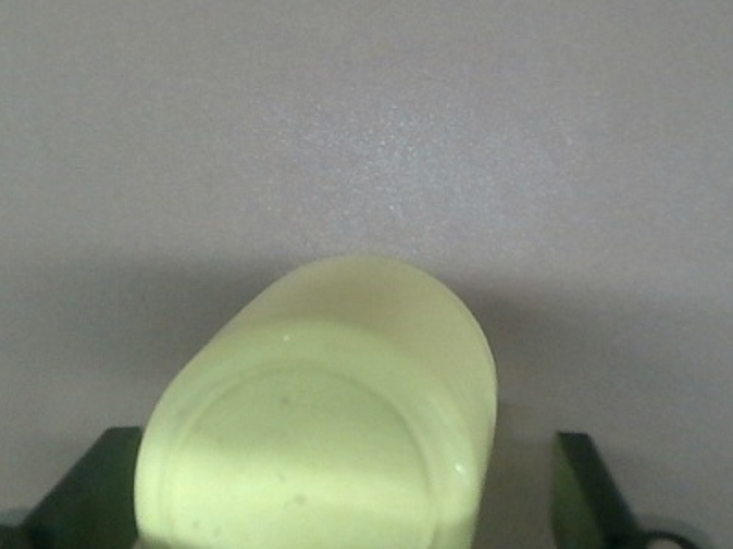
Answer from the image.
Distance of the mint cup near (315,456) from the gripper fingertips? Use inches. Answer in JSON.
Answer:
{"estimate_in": 2.2}
